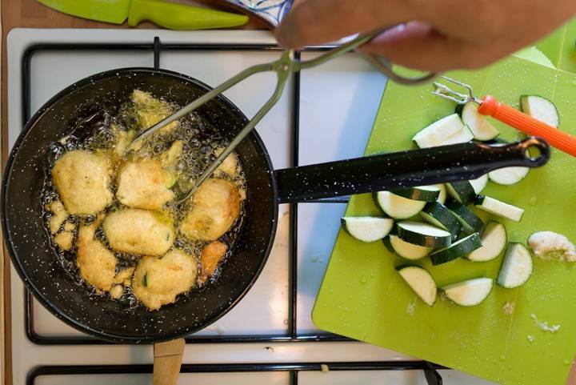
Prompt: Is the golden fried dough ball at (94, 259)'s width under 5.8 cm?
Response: Yes.

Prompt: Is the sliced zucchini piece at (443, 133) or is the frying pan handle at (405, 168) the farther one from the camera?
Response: The sliced zucchini piece is more distant.

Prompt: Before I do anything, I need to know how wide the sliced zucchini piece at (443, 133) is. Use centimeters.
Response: 2.5 cm, roughly.

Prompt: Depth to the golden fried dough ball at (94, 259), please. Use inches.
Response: 27.5 in from the camera.

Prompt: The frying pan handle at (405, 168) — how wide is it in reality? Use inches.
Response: It's about 1.1 in across.

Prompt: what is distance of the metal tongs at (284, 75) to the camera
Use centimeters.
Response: Depth: 53.1 cm.

